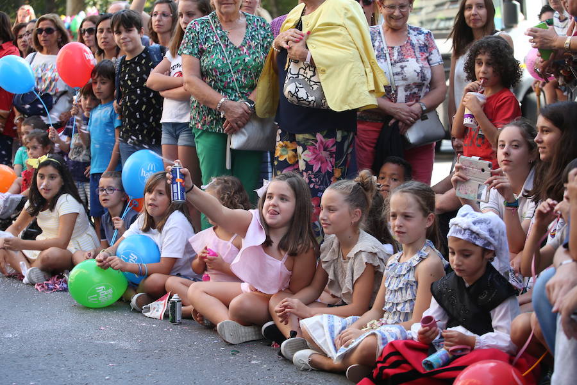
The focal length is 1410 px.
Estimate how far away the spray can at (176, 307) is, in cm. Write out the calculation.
Endpoints: (175, 294), (175, 324)
Actual size ≈ 19.4 cm
Size in pixels = 324 − 294 = 30 px
Distance = focal length × actual size ÷ size in pixels = 1410 × 19.4 ÷ 30 = 911.8 cm
